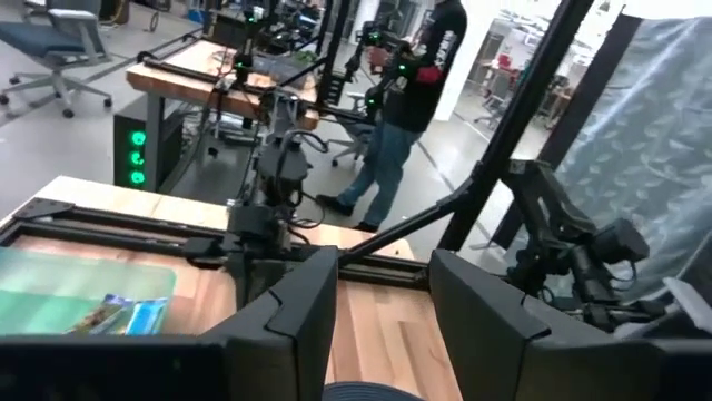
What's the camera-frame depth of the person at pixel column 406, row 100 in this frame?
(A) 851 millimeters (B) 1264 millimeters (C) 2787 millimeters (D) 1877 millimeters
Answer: (D) 1877 millimeters
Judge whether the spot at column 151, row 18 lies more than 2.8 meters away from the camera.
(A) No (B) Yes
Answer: (B) Yes
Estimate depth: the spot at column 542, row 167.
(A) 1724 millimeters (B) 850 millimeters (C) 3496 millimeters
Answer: (B) 850 millimeters
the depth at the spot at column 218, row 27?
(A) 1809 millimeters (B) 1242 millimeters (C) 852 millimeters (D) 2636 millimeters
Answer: (D) 2636 millimeters
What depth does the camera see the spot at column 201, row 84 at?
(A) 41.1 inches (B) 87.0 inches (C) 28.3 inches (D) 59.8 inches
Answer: (D) 59.8 inches
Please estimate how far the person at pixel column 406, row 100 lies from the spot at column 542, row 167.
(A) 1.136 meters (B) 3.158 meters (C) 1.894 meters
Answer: (A) 1.136 meters
